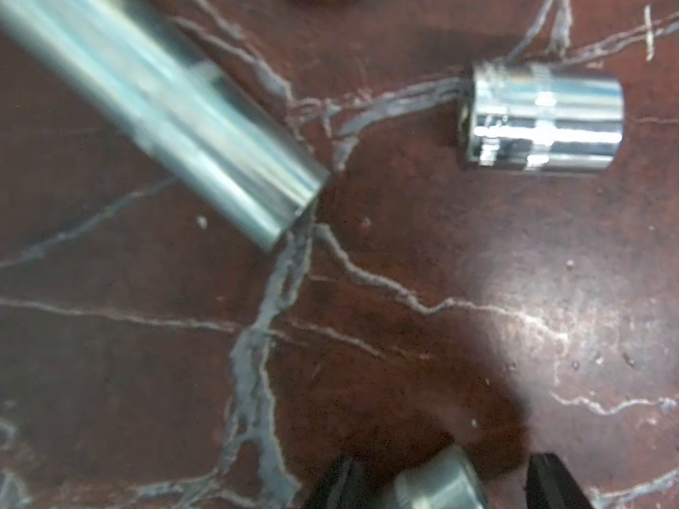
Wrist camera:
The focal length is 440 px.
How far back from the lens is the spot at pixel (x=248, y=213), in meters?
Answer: Roughly 0.074 m.
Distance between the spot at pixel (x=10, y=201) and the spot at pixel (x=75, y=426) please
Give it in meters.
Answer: Roughly 0.043 m.
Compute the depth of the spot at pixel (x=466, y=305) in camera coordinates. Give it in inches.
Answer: Roughly 3.5 in.
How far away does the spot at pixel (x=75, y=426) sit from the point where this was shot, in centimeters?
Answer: Roughly 10.4 cm.
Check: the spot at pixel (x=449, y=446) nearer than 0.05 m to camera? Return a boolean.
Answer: False
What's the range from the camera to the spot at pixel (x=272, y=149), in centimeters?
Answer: Roughly 7.3 cm.
